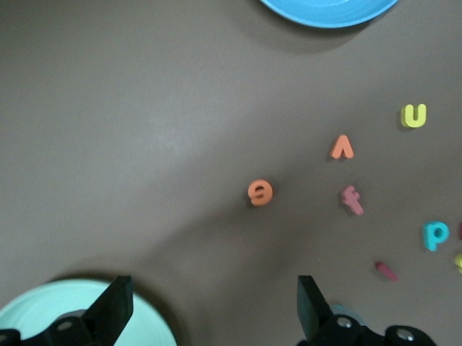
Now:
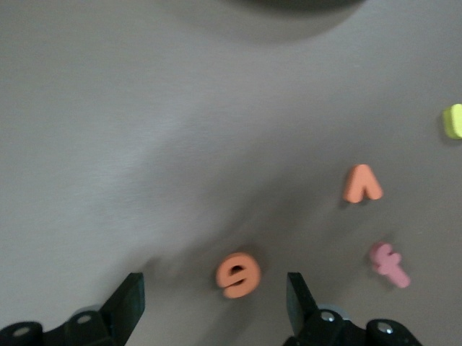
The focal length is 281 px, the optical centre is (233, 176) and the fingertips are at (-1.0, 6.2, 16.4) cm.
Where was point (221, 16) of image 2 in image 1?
[269, 33]
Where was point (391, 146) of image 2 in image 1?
[364, 126]
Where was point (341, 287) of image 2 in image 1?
[320, 209]
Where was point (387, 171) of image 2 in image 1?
[359, 141]
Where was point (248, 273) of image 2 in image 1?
[265, 191]
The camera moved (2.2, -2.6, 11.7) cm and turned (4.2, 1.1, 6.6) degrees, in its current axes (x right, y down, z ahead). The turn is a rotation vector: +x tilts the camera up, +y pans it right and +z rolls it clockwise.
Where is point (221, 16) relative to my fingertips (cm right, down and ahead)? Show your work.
In image 1: (269, 33)
Lens distortion: small
Without the rotation = (269, 33) rotated by (-4.2, -1.1, -6.6) degrees = (248, 55)
Parallax in y = 55 − 16 = 39 px
Pixels from centre = 55 − 176 = -121 px
Depth = (focal length × move down − pixels from centre × move ahead) / parallax = (281 × (-2.6) − (-121) × 11.7) / 39 = (-730.6 − (-1415.7)) / 39 = 685.1 / 39 = 17.6 cm
Right of the camera = (x − centre x) × depth / focal length = (221 − 233) × 17.6 / 281 = -0.8 cm
Down from the camera = (y − centre y) × depth / focal length = (16 − 176) × 17.6 / 281 = -10.0 cm
From the fingertips = (right, down, depth) − fingertips = (-0.8, -10.0, 17.6) − (-1.0, 6.2, 16.4) = (0.2, -16.2, 1.2) cm
If I closed now, would that point be between the fingertips? no
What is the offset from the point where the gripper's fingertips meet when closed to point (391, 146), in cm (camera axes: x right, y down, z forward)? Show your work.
In image 1: (364, 126)
Lens distortion: small
Without the rotation = (364, 126) rotated by (-4.2, -1.1, -6.6) degrees = (351, 133)
Parallax in x = 351 − 391 = -40 px
Pixels from centre = 351 − 233 = 118 px
Depth = (focal length × move right − pixels from centre × move ahead) / parallax = (281 × 2.2 − 118 × 11.7) / (-40) = (618.2 − 1380.6) / (-40) = -762.4 / (-40) = 19.1 cm
Right of the camera ≈ 10.9 cm
Down from the camera ≈ -2.0 cm
From the fingertips = (right, down, depth) − fingertips = (10.9, -2.0, 19.1) − (-1.0, 6.2, 16.4) = (11.9, -8.2, 2.7) cm
If I closed now, would that point be between the fingertips? no
